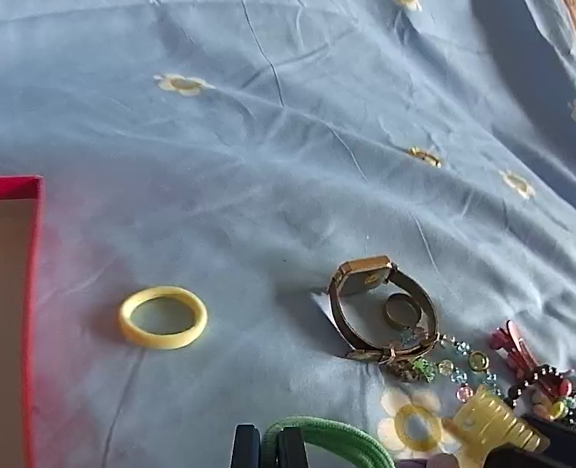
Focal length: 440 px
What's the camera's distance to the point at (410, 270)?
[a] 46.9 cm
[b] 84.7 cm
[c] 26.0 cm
[c] 26.0 cm
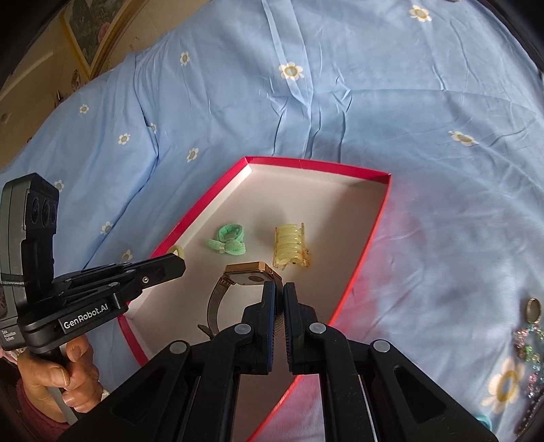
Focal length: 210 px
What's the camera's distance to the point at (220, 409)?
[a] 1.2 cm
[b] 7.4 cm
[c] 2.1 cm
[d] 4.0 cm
[d] 4.0 cm
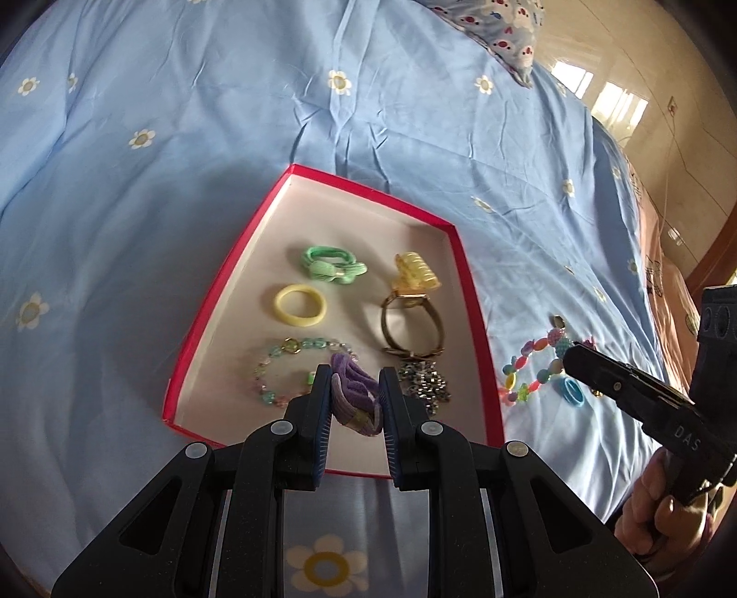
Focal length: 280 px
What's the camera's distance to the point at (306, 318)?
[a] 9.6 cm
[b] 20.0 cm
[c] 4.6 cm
[b] 20.0 cm
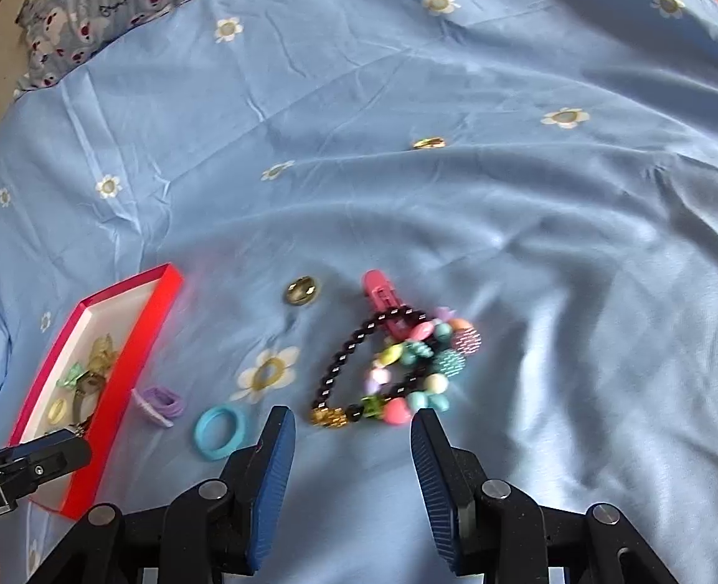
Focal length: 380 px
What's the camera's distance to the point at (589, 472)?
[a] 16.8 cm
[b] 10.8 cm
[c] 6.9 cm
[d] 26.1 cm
[b] 10.8 cm
